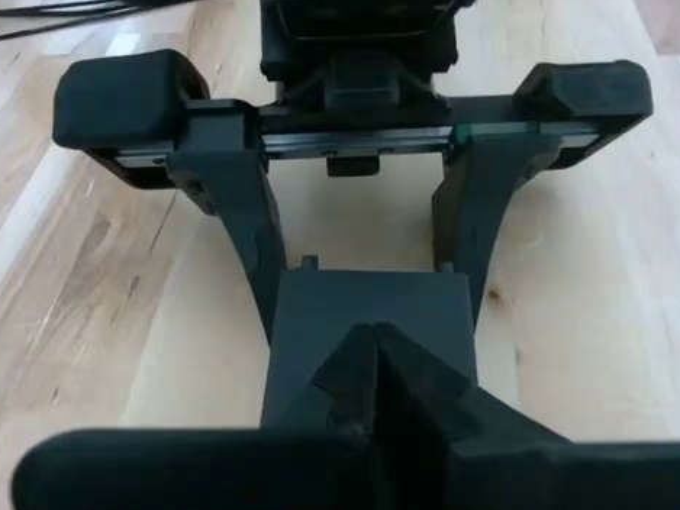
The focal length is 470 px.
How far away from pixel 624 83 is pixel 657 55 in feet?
0.387

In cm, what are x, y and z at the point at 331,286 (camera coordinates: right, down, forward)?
(-0.2, 0.8, 12.5)

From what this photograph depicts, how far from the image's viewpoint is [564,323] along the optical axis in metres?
0.164

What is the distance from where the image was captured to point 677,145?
204 mm

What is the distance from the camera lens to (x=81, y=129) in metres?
0.137

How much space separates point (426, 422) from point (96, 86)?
0.453 ft

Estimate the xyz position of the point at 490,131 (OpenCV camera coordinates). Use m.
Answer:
(0.050, -0.041, 0.156)

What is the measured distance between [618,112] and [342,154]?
0.090 meters

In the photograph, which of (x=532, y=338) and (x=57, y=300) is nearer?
(x=532, y=338)

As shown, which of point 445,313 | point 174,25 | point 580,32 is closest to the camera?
point 445,313

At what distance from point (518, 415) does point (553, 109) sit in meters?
0.121

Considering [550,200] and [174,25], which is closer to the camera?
[550,200]

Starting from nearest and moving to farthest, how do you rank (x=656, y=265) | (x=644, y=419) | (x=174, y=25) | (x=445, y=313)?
(x=445, y=313) → (x=644, y=419) → (x=656, y=265) → (x=174, y=25)

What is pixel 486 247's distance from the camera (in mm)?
149

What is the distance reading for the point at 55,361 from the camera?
170mm

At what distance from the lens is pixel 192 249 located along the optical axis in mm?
194

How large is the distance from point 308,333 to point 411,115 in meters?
0.085

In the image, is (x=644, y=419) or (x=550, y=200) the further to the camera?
(x=550, y=200)

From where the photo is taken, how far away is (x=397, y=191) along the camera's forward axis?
20.5 cm

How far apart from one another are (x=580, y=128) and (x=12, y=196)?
0.246 meters

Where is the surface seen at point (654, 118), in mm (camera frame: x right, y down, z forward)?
(142, -62, 213)

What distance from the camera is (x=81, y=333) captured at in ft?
0.577

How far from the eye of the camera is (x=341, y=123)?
0.160 meters
